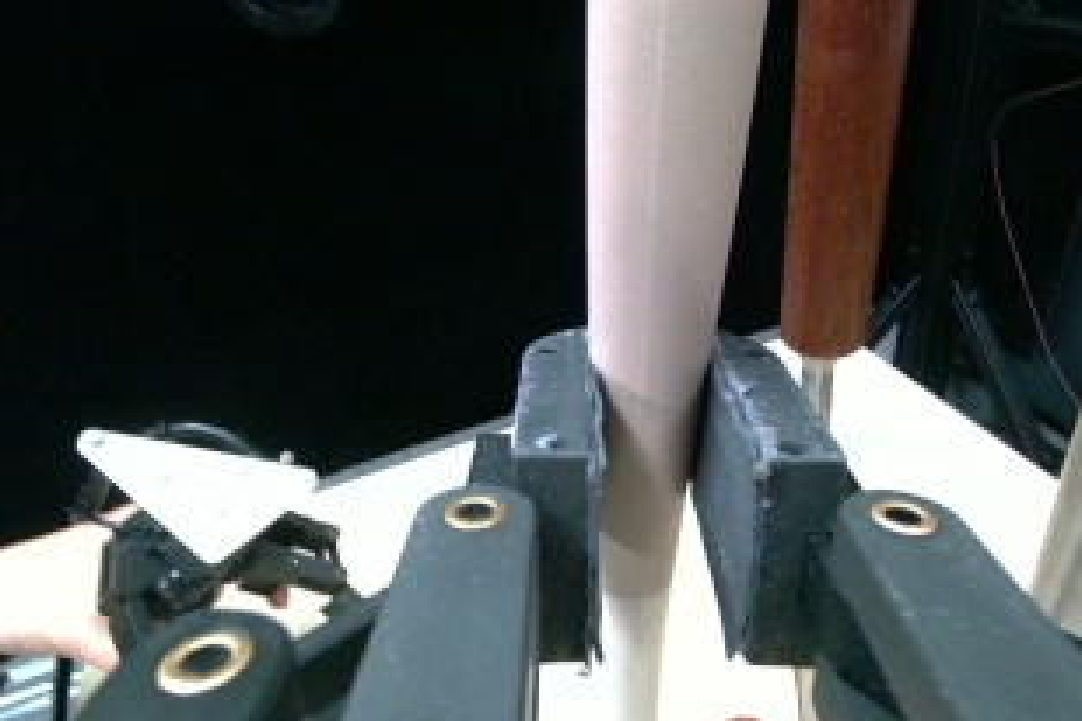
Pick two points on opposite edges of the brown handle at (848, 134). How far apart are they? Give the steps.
Real span ≈ 1.9 cm
Endpoints: (791, 127), (895, 140)
Span in pixels = √((895 − 791)² + (140 − 127)²) = 105 px
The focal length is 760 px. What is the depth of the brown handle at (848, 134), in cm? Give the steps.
Depth = focal length × real span ÷ span in pixels = 760 × 1.9 ÷ 105 = 13.8 cm
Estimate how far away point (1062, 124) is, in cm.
120.1
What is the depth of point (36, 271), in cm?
100.5
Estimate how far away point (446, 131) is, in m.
1.12
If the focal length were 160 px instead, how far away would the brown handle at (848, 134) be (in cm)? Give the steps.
Depth = focal length × real span ÷ span in pixels = 160 × 1.9 ÷ 105 = 2.9 cm
